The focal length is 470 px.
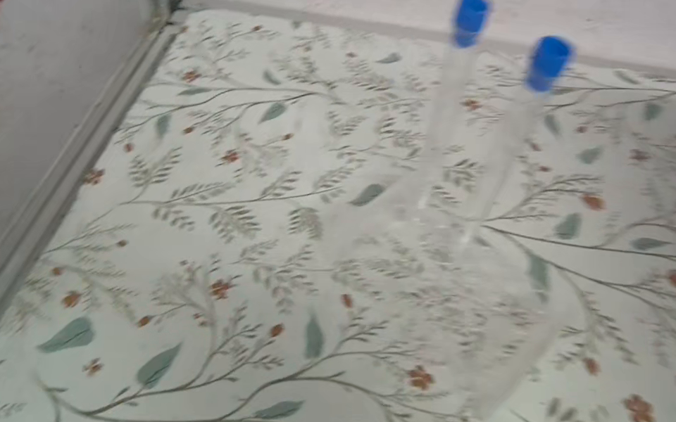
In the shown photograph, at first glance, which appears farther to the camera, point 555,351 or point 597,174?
point 597,174

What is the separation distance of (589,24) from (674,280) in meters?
0.281

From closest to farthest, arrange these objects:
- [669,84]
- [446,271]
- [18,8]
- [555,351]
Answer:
[555,351]
[446,271]
[18,8]
[669,84]

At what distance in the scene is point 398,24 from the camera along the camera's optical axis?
53.6 centimetres

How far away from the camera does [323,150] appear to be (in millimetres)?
395

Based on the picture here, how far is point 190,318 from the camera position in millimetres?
299

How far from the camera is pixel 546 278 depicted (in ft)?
1.104

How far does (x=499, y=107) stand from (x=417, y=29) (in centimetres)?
14.7

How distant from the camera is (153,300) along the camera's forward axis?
0.997 ft

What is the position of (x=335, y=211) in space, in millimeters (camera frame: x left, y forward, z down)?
(4, 357, 0)

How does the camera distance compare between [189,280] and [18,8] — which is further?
[18,8]

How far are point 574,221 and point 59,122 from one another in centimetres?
44.9

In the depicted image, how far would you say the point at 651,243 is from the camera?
1.184 ft

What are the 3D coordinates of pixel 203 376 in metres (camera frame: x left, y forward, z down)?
(0.081, 0.278, 0.093)

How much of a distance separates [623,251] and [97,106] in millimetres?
483

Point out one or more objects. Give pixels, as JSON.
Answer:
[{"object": "see-through tube holder", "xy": [467, 307]}]

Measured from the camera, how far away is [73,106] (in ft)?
1.454

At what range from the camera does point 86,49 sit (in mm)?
449
